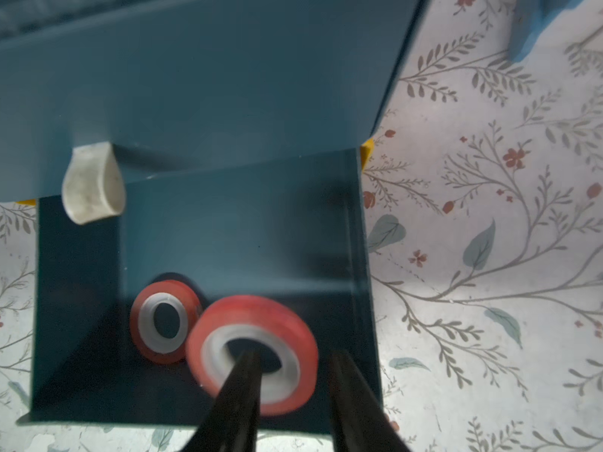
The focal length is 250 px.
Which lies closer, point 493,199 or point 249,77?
point 249,77

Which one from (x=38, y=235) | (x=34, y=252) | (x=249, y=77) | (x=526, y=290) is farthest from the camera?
(x=34, y=252)

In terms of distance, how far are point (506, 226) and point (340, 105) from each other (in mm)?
159

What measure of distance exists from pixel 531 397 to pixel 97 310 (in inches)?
11.47

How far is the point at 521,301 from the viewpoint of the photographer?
16.5cm

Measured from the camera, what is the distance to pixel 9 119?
0.062 m

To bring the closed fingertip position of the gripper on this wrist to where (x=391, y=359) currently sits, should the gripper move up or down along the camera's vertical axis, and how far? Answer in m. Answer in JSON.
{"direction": "down", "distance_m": 0.034}

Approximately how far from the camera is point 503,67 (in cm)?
17.8

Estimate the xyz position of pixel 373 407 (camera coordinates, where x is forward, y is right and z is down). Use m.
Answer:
(0.068, 0.019, 0.045)

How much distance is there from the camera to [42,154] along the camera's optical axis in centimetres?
8.2

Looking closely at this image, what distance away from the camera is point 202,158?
9.8cm

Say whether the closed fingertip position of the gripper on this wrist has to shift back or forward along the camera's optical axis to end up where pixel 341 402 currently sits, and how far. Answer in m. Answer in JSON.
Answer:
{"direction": "back", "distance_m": 0.019}

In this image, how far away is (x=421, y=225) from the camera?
0.577 feet

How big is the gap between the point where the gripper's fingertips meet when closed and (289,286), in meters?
0.088

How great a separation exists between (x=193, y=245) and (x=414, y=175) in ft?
0.560

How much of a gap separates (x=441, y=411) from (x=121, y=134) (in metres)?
0.218

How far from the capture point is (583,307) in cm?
16.1

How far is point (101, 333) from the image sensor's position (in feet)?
0.591

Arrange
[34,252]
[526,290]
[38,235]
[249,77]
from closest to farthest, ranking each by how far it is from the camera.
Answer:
[249,77]
[38,235]
[526,290]
[34,252]

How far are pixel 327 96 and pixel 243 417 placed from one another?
0.285ft

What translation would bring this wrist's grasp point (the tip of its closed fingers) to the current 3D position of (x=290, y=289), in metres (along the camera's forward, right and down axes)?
(0.087, -0.006, -0.007)

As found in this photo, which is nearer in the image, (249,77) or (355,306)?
(249,77)

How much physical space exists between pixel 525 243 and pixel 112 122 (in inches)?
8.80

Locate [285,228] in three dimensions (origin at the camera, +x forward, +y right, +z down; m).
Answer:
(0.186, -0.012, 0.001)

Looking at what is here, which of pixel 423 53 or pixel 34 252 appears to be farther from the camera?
pixel 34 252

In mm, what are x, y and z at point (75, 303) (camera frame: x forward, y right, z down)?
(164, -151, 48)

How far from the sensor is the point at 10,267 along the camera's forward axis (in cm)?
21.6
